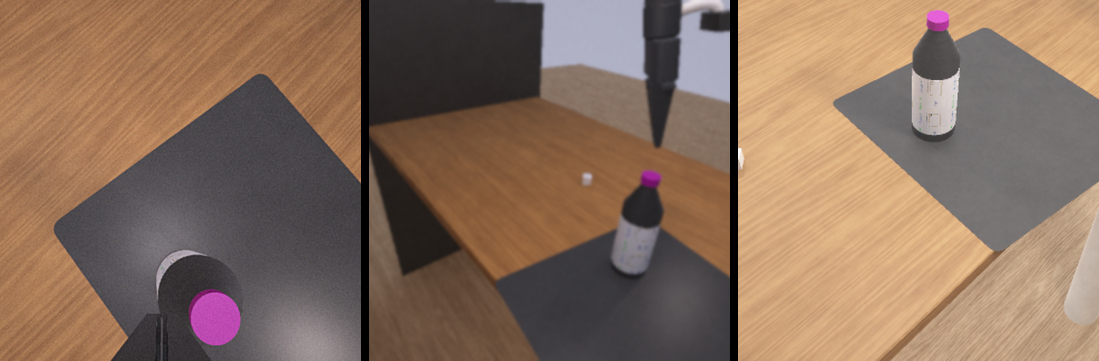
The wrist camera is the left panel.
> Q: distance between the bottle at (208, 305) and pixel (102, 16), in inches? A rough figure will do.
16 in
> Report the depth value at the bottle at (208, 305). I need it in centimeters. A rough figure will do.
20 cm
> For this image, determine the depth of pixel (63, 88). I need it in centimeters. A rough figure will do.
42 cm
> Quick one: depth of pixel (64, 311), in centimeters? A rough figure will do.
37 cm
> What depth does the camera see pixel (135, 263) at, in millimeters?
388 mm
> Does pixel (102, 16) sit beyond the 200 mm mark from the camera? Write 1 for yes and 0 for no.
1
